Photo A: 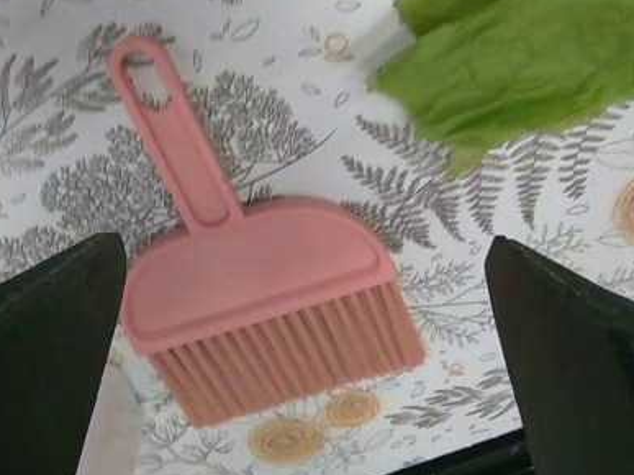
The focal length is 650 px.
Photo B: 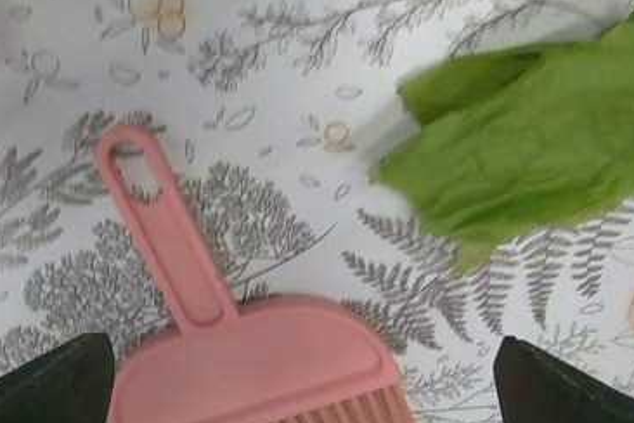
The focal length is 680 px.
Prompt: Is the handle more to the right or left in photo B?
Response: left

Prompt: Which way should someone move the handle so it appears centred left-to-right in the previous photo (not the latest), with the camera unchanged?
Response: right

